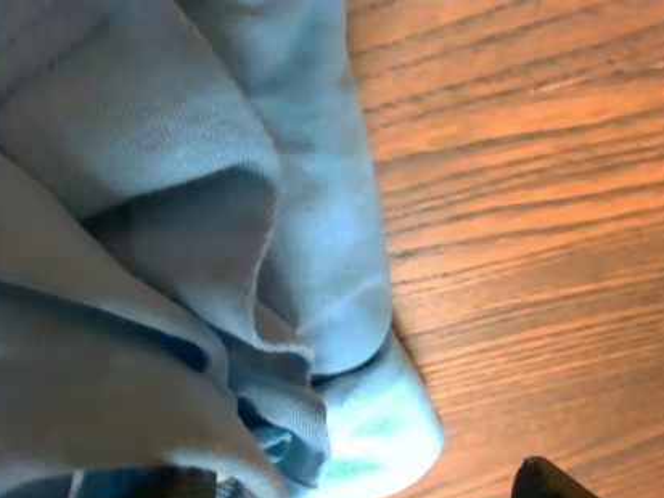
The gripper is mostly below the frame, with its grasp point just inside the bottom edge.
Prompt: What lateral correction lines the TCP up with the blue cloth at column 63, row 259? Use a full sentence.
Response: Compared with the fingertips, the blue cloth at column 63, row 259 sits off to the side by 4.3cm left.

